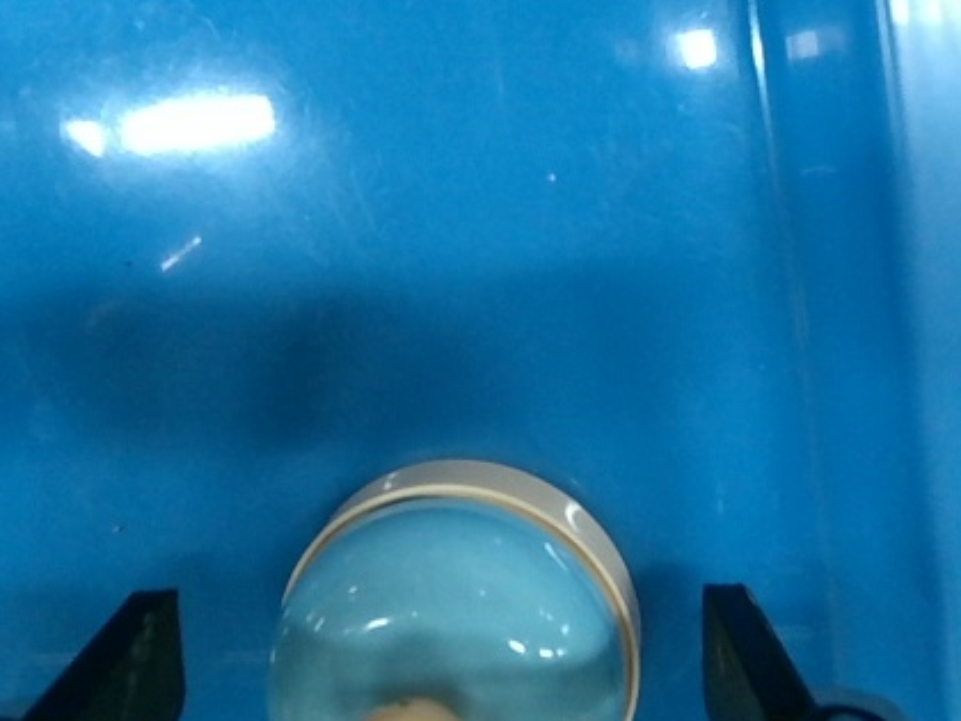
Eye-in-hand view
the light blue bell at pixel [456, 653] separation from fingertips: 0.030 meters
